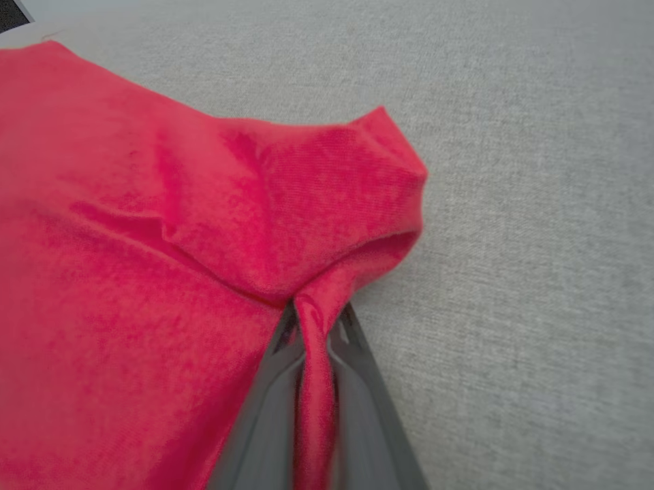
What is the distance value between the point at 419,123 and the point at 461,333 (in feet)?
0.32

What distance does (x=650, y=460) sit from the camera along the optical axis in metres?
0.08

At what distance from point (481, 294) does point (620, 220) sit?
0.06 m

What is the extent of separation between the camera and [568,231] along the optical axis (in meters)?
0.12

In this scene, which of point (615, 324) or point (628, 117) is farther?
point (628, 117)

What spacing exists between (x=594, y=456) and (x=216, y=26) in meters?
0.33

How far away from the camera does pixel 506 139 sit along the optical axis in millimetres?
144

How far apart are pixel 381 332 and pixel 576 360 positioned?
0.179 ft

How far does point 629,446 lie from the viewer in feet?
0.27

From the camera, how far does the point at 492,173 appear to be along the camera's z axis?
0.13m

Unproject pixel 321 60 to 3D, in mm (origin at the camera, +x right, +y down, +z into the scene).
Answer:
(-4, -106, 202)

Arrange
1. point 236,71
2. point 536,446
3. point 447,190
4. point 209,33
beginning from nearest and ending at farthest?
1. point 536,446
2. point 447,190
3. point 236,71
4. point 209,33

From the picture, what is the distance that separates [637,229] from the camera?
11.3cm

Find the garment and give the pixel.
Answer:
(83,258)

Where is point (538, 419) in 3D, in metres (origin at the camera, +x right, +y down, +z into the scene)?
(0.056, 0.046, 0.087)

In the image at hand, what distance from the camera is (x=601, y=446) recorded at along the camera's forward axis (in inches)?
3.22

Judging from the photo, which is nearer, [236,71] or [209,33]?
[236,71]

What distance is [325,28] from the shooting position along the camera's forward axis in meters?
0.23
